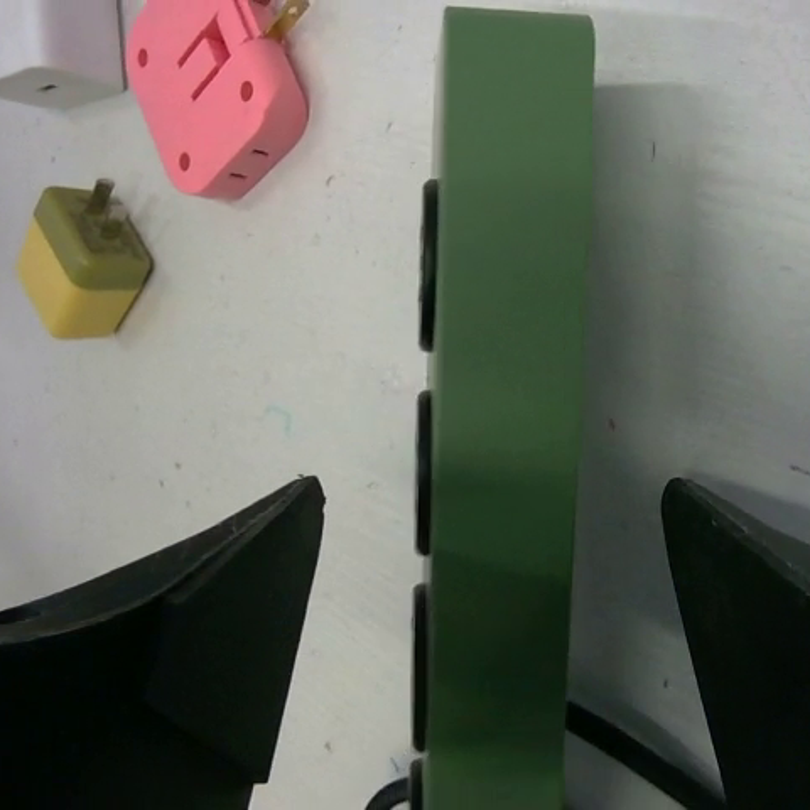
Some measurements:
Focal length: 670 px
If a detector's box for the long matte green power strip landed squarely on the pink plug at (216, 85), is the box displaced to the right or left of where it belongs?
left
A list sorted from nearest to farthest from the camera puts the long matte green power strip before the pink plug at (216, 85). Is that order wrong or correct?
correct
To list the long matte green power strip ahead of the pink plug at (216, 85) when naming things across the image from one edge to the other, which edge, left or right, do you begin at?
right
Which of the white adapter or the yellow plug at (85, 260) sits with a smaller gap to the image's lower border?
the yellow plug
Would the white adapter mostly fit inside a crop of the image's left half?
yes
